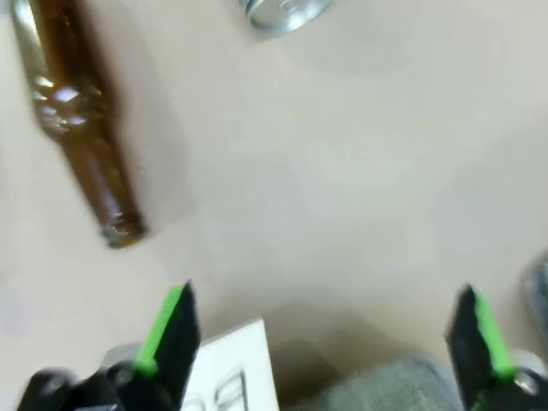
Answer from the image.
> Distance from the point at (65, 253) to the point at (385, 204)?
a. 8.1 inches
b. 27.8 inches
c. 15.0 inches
a
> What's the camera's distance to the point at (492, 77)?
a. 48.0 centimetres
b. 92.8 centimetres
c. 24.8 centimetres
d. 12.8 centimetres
c
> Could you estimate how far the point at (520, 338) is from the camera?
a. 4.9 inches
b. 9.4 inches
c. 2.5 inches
b
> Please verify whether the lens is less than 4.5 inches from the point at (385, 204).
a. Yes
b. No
b
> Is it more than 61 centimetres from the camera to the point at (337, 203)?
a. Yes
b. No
b
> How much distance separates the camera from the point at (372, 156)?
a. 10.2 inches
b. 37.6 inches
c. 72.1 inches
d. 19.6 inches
a
